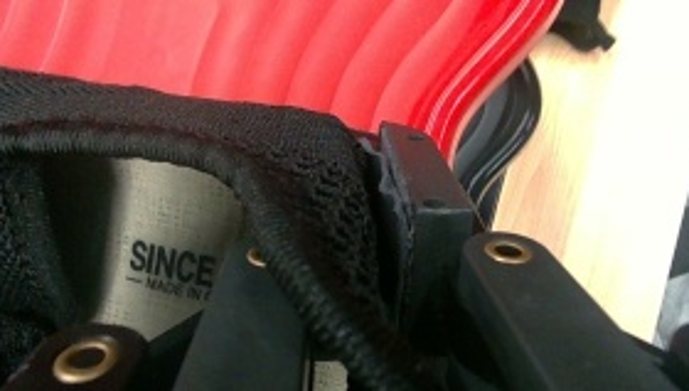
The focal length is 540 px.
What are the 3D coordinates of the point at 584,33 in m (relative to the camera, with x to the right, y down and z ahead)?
(0.217, -0.148, 0.488)

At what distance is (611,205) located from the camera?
488 millimetres

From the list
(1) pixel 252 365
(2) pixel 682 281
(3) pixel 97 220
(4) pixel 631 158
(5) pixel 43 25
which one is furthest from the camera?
(2) pixel 682 281

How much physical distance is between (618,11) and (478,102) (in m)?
0.37

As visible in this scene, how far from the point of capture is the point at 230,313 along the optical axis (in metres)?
0.07

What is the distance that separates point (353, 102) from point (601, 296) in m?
0.37

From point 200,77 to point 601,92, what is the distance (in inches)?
16.33

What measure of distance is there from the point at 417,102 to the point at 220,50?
8.4 cm

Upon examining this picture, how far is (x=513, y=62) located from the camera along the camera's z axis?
0.22 m

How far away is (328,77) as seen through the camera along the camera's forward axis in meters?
0.22

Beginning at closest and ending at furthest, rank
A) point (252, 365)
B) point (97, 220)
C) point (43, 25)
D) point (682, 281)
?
point (252, 365), point (97, 220), point (43, 25), point (682, 281)

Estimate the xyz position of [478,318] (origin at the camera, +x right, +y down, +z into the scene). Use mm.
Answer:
(18, 17, 74)

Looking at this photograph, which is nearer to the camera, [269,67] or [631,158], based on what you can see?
[269,67]

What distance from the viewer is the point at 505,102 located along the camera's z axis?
1.373 feet

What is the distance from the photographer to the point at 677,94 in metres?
0.48

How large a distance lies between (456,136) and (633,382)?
0.17 meters

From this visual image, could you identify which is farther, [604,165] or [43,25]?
[604,165]

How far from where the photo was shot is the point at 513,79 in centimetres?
41.9

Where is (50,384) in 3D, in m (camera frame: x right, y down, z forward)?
(-0.032, 0.021, 0.057)

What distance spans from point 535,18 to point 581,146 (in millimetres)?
317

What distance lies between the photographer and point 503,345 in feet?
0.22

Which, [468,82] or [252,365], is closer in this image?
[252,365]

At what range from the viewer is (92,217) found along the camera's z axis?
127 millimetres
